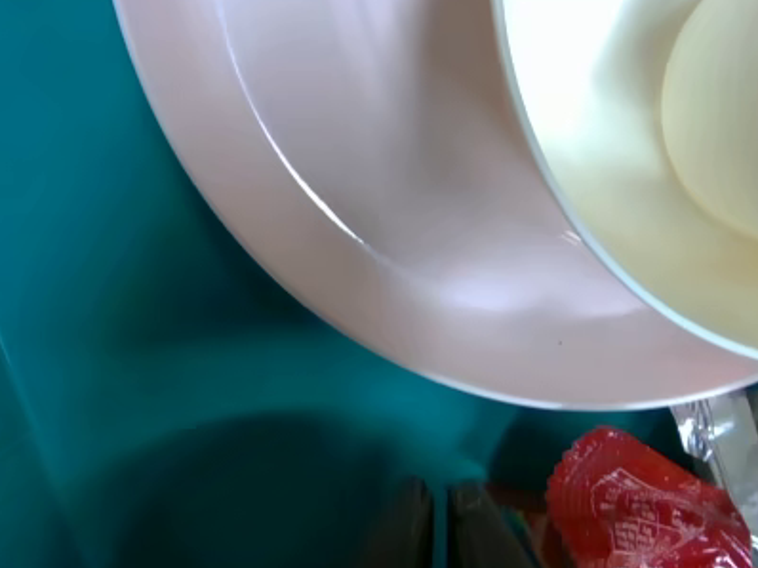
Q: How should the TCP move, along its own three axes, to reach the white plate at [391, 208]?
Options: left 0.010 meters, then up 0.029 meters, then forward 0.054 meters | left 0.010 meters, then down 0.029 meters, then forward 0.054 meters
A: left 0.010 meters, then up 0.029 meters, then forward 0.054 meters
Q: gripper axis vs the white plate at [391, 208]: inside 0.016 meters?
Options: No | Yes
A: No
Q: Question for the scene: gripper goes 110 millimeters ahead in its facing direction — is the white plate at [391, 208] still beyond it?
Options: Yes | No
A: No
